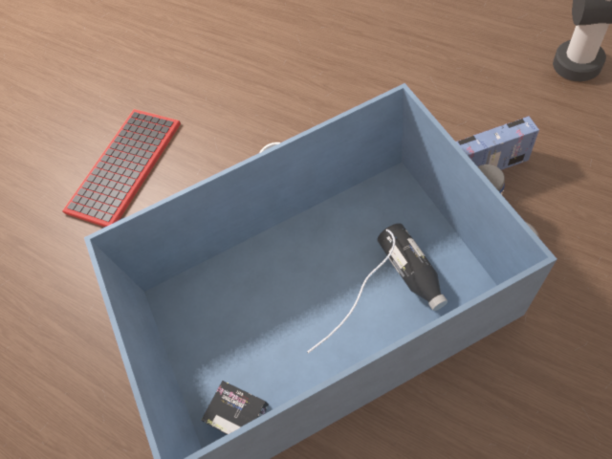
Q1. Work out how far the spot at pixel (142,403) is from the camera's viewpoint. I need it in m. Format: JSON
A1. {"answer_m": 0.727}

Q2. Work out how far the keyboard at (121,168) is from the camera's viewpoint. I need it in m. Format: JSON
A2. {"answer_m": 1.203}

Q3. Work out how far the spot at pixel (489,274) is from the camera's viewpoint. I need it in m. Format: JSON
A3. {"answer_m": 0.970}

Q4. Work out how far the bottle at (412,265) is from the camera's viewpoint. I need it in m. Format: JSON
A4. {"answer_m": 0.942}

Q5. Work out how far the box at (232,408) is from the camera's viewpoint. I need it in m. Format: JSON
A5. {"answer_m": 0.893}

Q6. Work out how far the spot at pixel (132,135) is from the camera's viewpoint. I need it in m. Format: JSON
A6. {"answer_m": 1.250}

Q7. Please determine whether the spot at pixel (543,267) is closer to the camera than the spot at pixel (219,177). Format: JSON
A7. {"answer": true}

